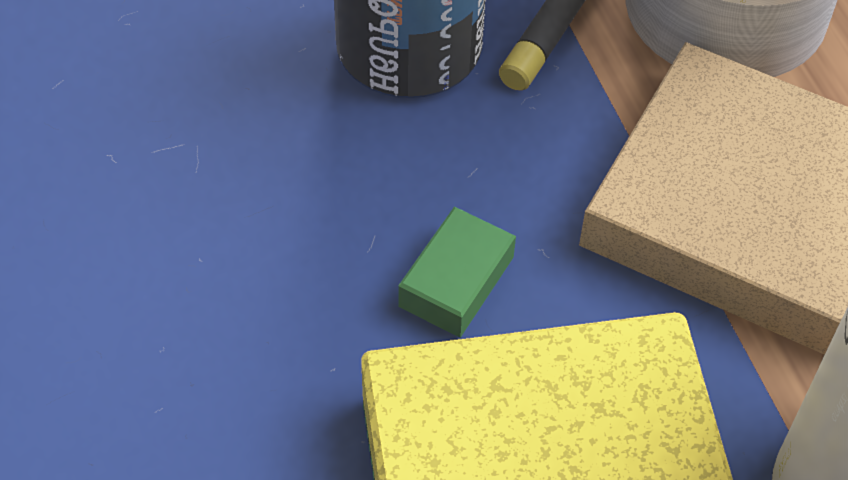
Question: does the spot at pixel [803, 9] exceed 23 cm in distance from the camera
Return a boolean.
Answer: True

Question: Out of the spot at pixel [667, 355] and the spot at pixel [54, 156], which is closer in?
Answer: I'd say the spot at pixel [667, 355].

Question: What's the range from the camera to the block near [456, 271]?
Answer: Maybe 48.0 cm.

